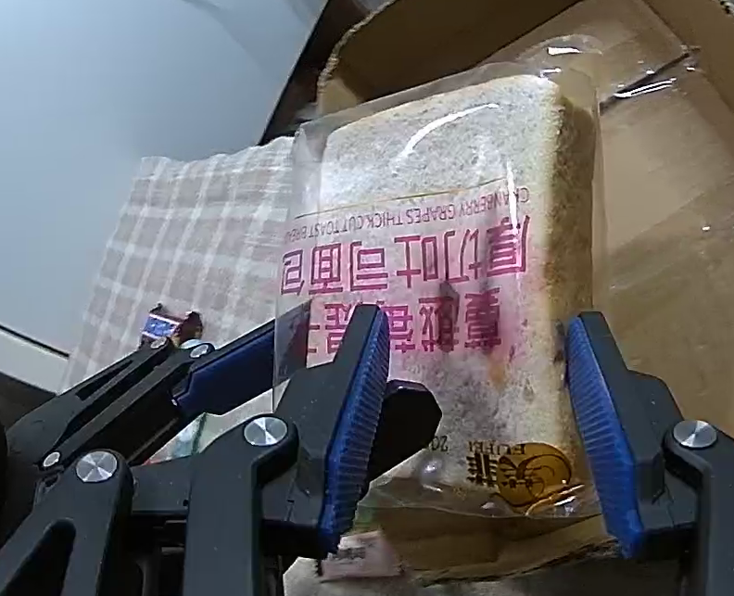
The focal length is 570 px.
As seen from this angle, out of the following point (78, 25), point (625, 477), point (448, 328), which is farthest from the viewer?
point (78, 25)

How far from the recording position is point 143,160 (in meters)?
0.54

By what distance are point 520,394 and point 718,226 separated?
0.389ft

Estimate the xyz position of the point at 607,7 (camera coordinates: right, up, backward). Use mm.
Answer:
(118, 143, -239)

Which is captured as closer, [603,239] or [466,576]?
[466,576]

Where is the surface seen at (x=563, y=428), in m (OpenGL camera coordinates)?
(0.040, -0.029, -0.113)

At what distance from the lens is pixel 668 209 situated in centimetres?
19.3

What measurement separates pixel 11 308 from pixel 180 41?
0.34m

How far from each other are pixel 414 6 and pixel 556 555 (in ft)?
0.82

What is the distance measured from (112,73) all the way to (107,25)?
0.05 m

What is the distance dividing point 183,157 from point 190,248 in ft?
0.73

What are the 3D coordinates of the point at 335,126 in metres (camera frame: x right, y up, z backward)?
(-0.010, 0.051, -0.166)

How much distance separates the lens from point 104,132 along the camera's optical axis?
20.69 inches

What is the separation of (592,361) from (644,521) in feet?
0.12

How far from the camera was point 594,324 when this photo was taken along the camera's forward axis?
0.11m

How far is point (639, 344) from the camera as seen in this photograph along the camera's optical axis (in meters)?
0.19

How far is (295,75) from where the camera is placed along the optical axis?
79.6 centimetres

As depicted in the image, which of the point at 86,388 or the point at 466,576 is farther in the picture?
the point at 86,388

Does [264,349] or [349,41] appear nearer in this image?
[264,349]

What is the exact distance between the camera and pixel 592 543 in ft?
0.41

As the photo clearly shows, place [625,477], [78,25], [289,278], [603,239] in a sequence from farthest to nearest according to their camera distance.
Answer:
[78,25] → [603,239] → [289,278] → [625,477]

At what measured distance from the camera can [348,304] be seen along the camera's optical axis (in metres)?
0.15

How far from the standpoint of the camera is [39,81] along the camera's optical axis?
464 millimetres
